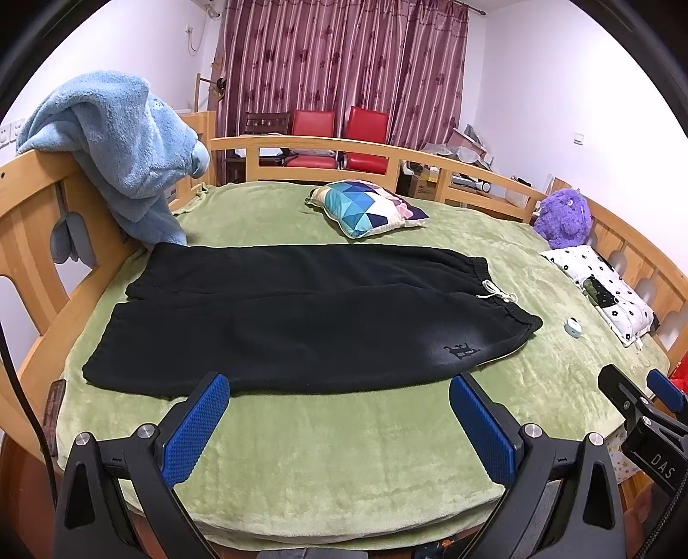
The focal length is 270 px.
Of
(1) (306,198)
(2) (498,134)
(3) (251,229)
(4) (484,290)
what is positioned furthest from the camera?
(2) (498,134)

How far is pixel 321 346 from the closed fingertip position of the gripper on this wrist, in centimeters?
30.2

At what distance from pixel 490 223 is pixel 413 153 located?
1.739 ft

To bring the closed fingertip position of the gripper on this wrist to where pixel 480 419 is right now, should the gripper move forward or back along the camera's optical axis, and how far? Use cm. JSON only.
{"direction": "back", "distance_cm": 4.6}

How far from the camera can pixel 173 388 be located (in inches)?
12.73

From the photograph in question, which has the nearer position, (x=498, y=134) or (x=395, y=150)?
(x=395, y=150)

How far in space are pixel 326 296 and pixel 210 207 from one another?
72.1 cm

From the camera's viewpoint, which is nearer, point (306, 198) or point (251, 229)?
point (251, 229)

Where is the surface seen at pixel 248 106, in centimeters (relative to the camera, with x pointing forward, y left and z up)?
(183.5, 83.4, 175.0)

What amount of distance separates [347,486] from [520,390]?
0.364 m

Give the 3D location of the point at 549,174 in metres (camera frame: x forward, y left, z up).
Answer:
(1.250, -1.454, 0.864)

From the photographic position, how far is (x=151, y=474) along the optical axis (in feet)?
0.157

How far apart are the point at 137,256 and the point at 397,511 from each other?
802 millimetres

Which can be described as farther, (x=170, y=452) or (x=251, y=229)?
(x=251, y=229)

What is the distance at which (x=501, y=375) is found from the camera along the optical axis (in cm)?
42.5

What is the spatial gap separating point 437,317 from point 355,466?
13.07 inches

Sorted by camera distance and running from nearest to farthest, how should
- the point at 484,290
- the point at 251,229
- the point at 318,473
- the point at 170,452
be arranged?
the point at 170,452 < the point at 318,473 < the point at 484,290 < the point at 251,229

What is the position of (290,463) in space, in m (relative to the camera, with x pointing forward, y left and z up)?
(0.278, 0.062, -0.204)

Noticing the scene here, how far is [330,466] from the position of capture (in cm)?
28.3

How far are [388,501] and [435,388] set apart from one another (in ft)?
0.658

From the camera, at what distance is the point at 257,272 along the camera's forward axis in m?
0.586

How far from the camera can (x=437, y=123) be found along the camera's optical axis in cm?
208.8

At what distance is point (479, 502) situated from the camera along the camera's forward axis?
0.245 m

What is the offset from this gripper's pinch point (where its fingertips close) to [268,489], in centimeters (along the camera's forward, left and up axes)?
(11.5, 8.5, -19.2)

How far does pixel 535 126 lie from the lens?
4.205ft

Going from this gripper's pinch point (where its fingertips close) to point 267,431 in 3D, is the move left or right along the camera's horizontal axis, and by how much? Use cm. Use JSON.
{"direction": "left", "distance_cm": 9.5}

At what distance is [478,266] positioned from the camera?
0.682m
